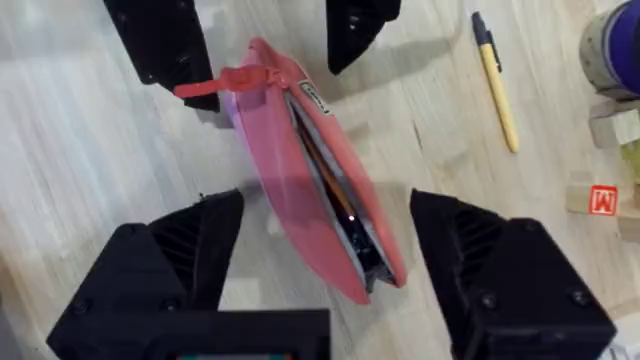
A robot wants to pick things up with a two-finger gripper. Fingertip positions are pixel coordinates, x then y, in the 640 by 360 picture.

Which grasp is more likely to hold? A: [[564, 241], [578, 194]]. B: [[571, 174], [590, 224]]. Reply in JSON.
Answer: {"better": "B", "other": "finger_hits_object"}

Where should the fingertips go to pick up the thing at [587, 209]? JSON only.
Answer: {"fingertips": [[577, 222], [590, 175]]}

